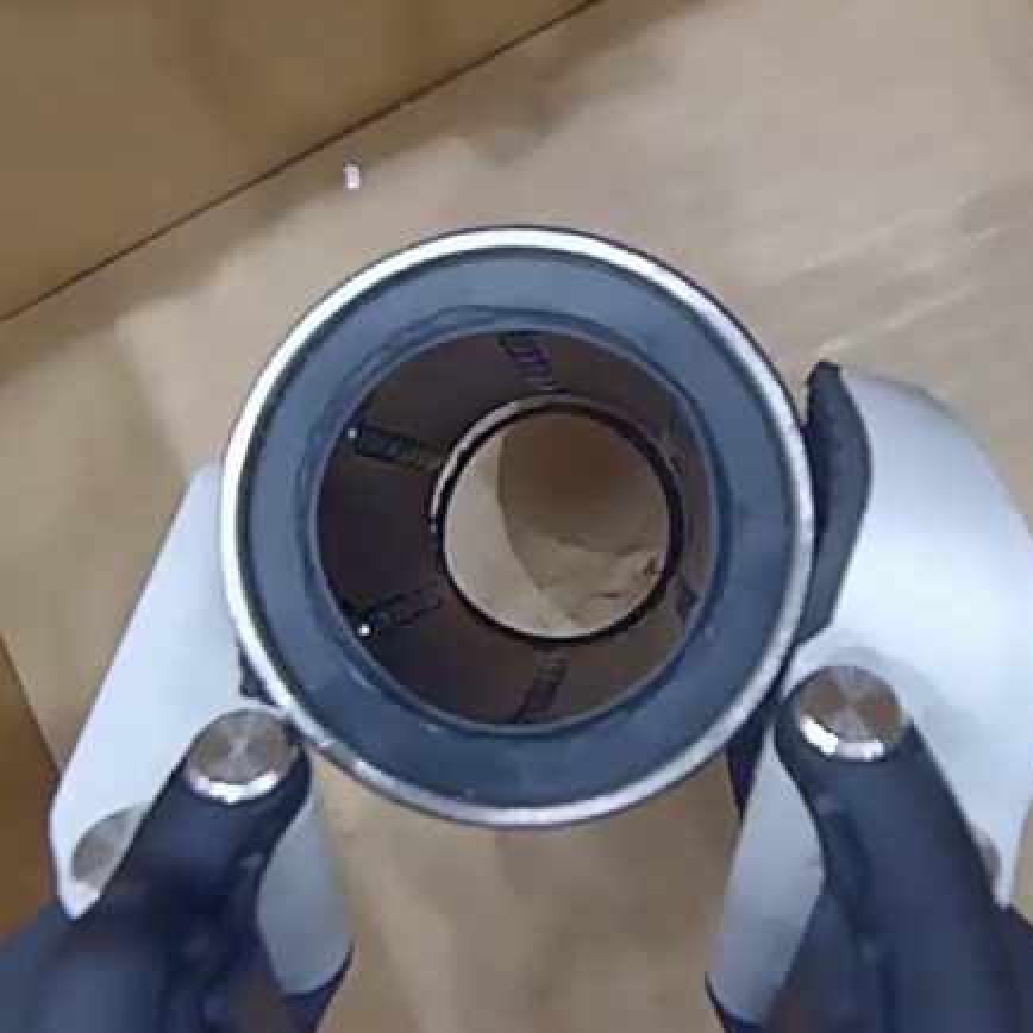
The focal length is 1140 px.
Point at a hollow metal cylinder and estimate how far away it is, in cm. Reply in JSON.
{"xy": [520, 474], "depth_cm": 18.8}
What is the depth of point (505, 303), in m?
0.10
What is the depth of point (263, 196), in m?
0.19
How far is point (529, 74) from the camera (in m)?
0.18
